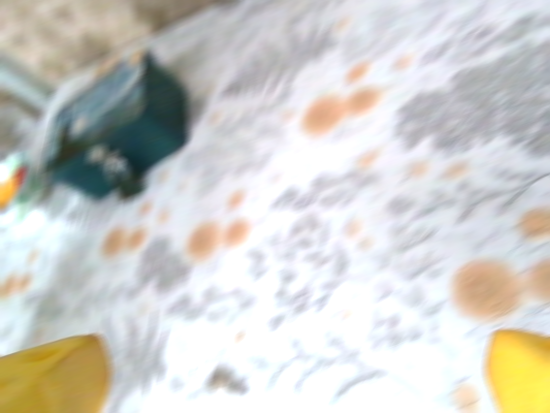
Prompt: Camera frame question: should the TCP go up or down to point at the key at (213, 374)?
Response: Down, in the camera frame.

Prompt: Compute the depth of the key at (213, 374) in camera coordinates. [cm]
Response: It's 33.3 centimeters away.

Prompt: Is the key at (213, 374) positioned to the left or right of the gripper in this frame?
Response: For the key at (213, 374), it's left.

